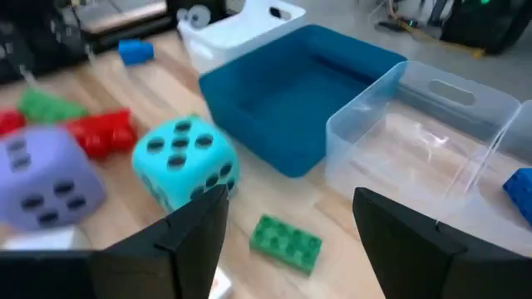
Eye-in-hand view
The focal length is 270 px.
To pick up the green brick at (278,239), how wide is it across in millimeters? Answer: 33 mm
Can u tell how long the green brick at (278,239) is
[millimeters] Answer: 64 mm
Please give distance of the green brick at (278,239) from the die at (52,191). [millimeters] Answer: 217 mm
